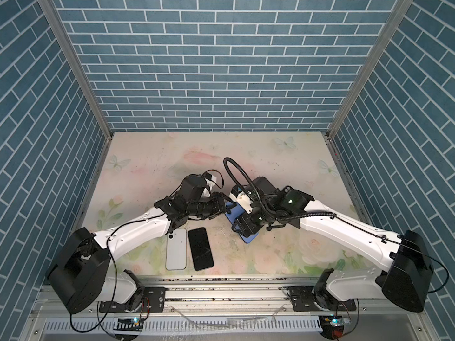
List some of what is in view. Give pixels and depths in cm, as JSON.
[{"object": "black phone screen up", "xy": [198, 239], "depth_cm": 89.3}]
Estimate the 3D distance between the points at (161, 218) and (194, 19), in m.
0.698
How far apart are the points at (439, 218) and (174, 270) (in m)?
0.834
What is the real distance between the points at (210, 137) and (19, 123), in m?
0.791
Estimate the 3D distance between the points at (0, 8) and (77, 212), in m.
0.737
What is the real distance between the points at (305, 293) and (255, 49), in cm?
89.4
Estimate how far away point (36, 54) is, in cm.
76.0
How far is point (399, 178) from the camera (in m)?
0.822
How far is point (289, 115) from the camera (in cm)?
118.8
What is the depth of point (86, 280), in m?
0.413
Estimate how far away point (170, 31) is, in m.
0.871
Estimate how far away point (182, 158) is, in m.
1.140
